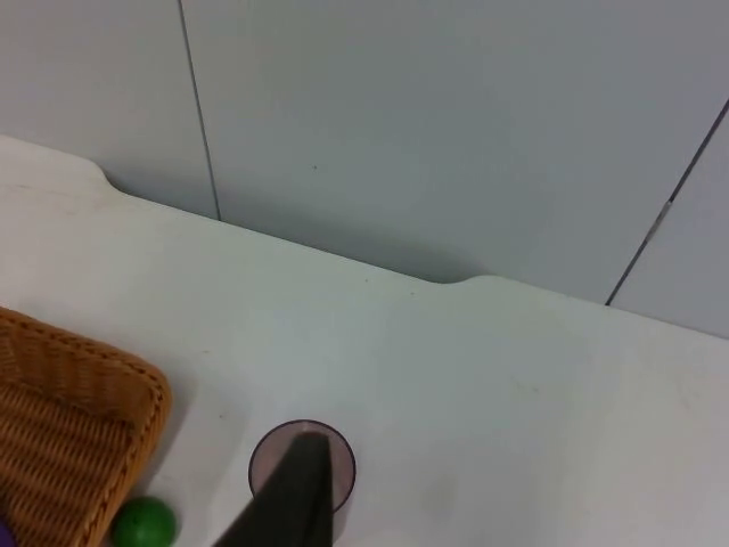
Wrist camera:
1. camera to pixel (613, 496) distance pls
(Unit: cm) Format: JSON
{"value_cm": 56.0}
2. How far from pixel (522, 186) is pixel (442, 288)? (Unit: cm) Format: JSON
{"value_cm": 13.7}
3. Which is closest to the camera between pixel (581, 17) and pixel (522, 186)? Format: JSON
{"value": "pixel (581, 17)"}
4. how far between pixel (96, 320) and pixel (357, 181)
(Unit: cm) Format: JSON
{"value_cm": 26.8}
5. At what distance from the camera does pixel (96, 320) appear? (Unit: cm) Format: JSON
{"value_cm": 63.1}
